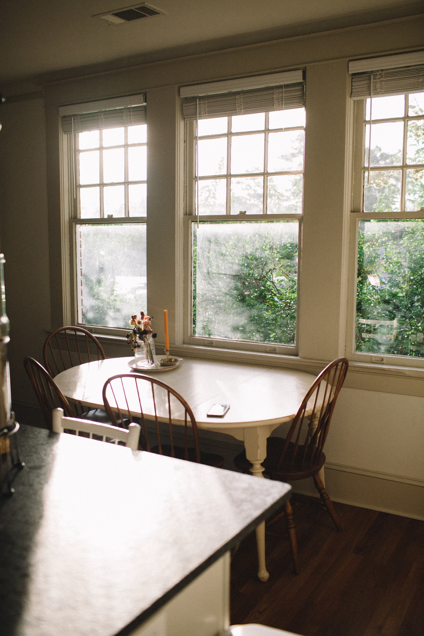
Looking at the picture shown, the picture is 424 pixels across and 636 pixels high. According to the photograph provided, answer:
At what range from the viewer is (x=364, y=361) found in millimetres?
2920

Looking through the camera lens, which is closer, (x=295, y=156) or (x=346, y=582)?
(x=346, y=582)

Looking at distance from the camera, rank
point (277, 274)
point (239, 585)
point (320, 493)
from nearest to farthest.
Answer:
point (239, 585) < point (320, 493) < point (277, 274)

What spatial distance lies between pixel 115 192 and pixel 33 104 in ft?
3.57

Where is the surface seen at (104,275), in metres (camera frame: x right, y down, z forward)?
(-0.85, -0.33, 3.86)

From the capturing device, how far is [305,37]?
2850 millimetres

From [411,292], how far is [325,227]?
24.3 inches

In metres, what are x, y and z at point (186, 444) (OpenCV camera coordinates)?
(-0.11, 0.54, 2.10)

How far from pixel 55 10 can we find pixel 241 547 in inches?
121

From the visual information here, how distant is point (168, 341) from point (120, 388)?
1.90ft

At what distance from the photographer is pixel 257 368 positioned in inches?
119

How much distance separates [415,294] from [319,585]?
160 centimetres

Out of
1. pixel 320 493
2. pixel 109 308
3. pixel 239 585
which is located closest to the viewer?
pixel 239 585

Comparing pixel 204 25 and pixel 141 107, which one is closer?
pixel 204 25

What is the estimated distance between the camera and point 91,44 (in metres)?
3.22

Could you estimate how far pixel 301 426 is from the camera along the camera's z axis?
218 cm

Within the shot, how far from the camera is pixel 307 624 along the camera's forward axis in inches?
75.7

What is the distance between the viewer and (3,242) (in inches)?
165

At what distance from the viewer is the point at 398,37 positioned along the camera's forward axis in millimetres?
2639

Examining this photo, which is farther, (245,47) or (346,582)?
(245,47)

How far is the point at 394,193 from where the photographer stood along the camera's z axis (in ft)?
9.16

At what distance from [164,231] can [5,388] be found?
8.38 ft

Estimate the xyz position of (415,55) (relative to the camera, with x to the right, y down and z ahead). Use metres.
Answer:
(1.08, -1.39, 2.60)
